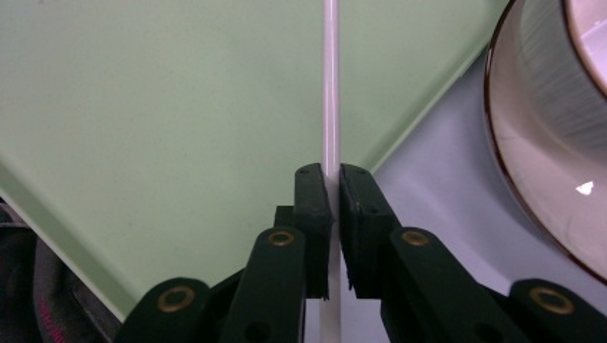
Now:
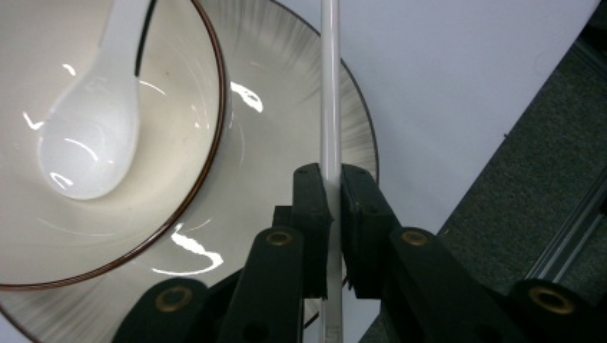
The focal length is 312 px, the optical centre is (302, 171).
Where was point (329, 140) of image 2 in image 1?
moved
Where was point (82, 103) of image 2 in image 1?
out of view
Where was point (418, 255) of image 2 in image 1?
on the gripper
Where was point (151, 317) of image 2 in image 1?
on the gripper
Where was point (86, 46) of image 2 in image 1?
out of view
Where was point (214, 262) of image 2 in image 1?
out of view
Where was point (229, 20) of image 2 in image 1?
out of view
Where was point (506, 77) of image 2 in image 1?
out of view
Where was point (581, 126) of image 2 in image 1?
out of view
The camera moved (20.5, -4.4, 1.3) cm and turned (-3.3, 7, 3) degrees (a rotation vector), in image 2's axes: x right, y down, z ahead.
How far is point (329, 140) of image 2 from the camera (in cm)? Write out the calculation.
Match in image 1: it moved, so can't triangulate
Depth ≈ 9.5 cm
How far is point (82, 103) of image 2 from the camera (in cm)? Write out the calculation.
Match in image 1: out of view, so can't triangulate
Depth ≈ 12.8 cm
